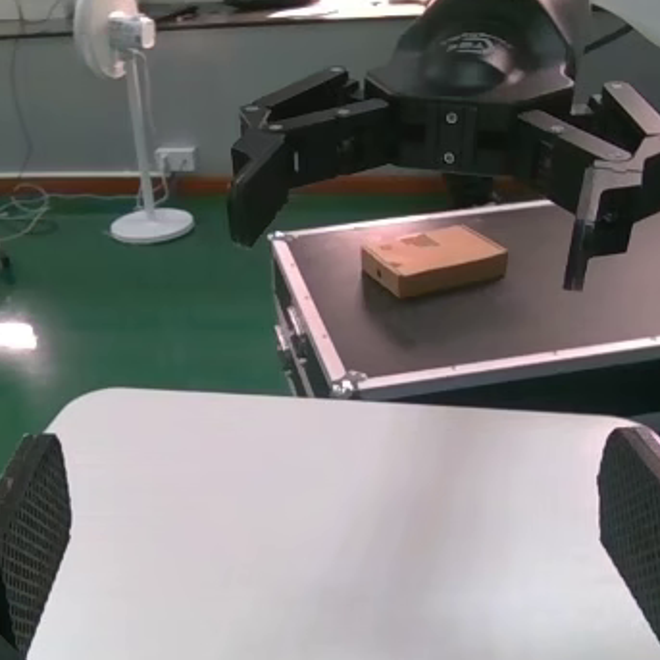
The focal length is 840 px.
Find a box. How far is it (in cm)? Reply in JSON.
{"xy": [431, 260], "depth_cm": 169.8}
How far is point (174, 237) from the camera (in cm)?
355.2
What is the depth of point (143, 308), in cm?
303.0
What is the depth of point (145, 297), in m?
3.109
